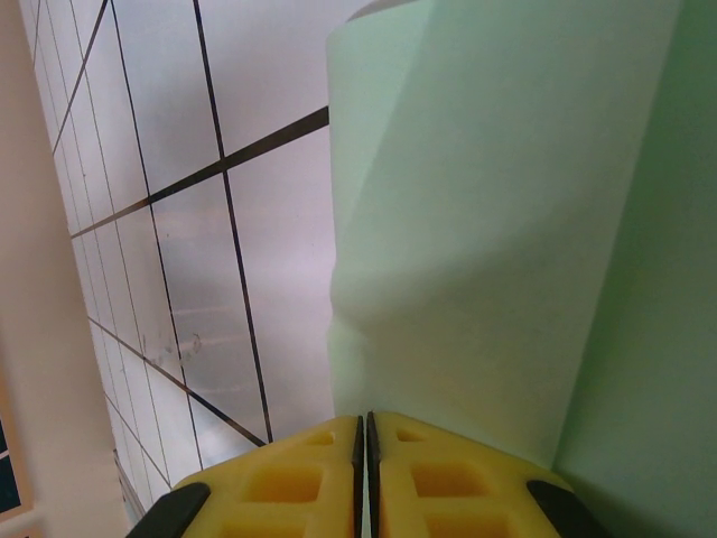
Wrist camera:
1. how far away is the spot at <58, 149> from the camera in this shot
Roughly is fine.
Estimated at 47 centimeters.
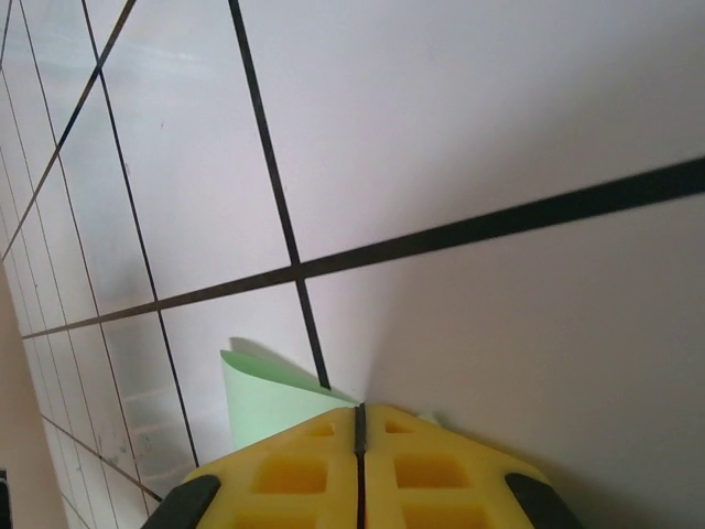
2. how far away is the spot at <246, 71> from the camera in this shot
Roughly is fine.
Estimated at 10 centimeters.
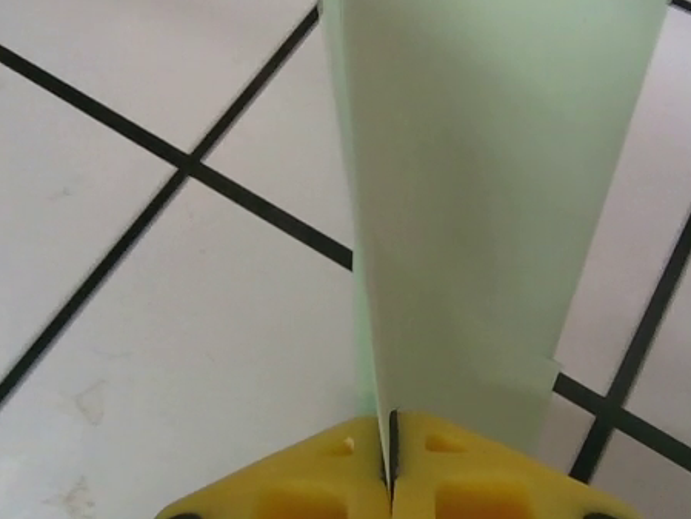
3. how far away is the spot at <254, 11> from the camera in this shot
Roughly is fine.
Estimated at 15 centimeters.
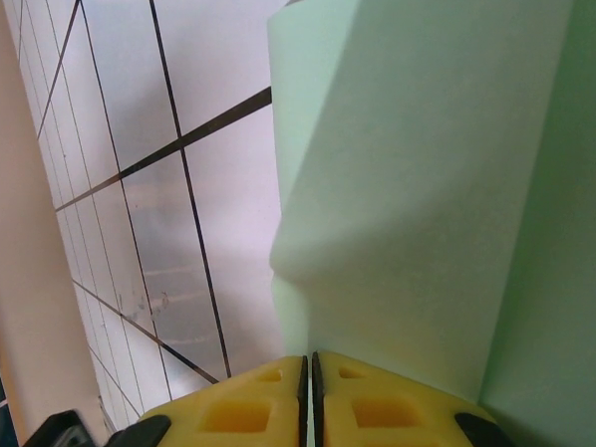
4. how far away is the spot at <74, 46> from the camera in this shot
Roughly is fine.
Estimated at 25 centimeters.
